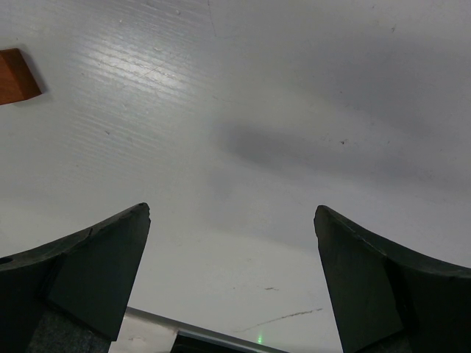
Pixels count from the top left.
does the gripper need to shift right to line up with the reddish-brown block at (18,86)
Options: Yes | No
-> No
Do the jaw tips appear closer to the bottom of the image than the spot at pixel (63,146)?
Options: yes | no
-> yes
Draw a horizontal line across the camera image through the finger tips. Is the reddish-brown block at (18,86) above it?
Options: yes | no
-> yes
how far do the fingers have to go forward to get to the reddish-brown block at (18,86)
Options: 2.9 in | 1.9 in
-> 2.9 in
